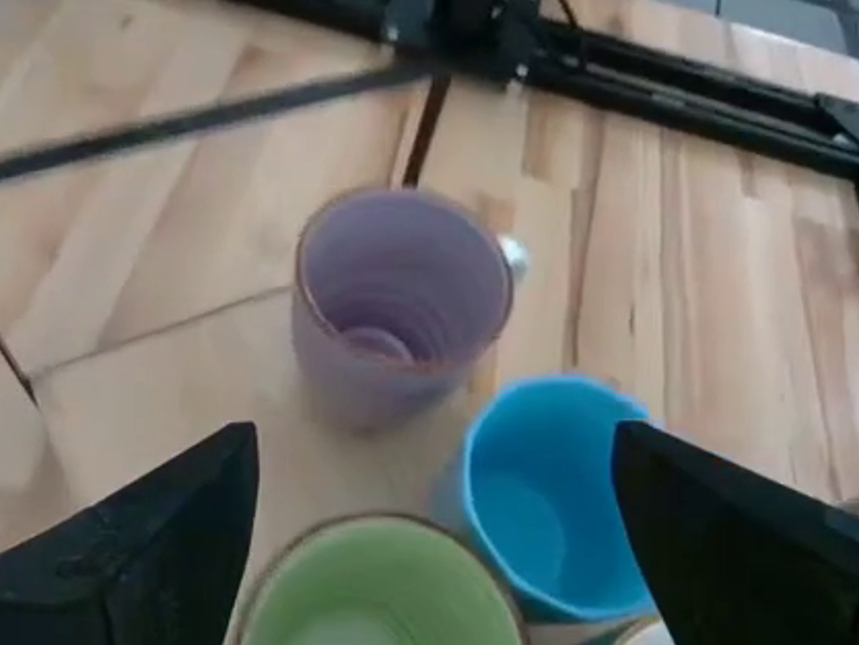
Input: Tell me the sideways distance I'd have to cover to line up with the blue mug at (524,493). [inches] A rough figure will do. Answer in JSON. Count right as positive.
Output: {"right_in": 2}
Input: Should the end effector go left or right so it's aligned with the green mug at (378,617)? Answer in JSON.
Output: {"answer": "left"}
Input: how far do I still have to push forward to be even with the blue mug at (524,493)
[inches] A rough figure will do. Answer in JSON.
Output: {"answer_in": 7}
Input: What's the spacing between the jaw tips and the ribbed purple mug at (406,275)? [inches] A rough figure will do. Answer in JSON.
Output: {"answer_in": 8}
Input: Distance from the jaw tips to the green mug at (378,617) along the approach axis? [inches] A rough figure will do. Answer in JSON.
Output: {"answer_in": 5}
